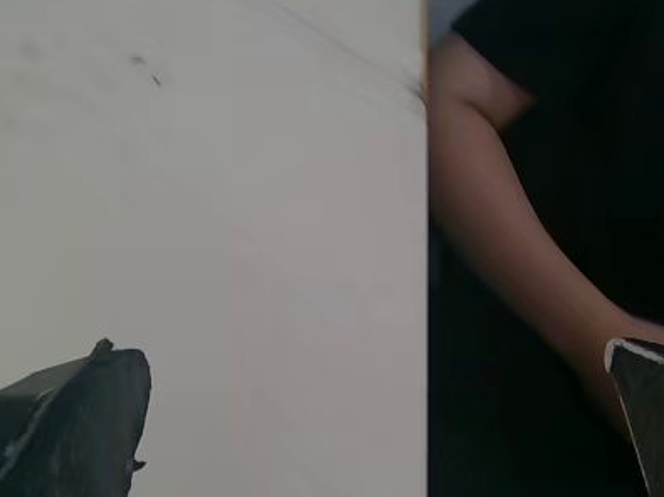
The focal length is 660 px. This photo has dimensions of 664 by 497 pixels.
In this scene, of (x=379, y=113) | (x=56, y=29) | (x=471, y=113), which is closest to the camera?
(x=56, y=29)

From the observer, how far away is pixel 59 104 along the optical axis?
0.707 ft

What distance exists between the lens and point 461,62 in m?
0.564

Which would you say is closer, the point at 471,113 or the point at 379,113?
the point at 379,113

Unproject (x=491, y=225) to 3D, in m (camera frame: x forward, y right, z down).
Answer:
(0.510, 0.122, -0.017)

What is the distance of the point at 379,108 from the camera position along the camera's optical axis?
337mm

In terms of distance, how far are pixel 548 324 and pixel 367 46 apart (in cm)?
24.3

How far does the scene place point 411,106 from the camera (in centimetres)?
35.9

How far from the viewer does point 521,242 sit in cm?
50.0

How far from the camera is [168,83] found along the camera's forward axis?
25.4 cm

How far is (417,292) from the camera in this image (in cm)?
25.5

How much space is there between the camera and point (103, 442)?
3.15 inches

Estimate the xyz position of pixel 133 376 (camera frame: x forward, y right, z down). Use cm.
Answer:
(9.6, -2.9, 1.9)

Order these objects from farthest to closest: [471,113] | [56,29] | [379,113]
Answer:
[471,113], [379,113], [56,29]

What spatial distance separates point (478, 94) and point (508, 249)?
140 mm

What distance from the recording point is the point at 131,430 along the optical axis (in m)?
0.094

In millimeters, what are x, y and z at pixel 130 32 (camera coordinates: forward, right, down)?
(262, -78, -83)

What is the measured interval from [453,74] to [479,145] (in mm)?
70

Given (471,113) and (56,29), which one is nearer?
(56,29)

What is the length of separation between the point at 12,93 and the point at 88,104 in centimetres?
2.3

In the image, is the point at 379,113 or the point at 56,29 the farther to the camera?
the point at 379,113

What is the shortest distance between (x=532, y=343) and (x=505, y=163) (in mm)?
147
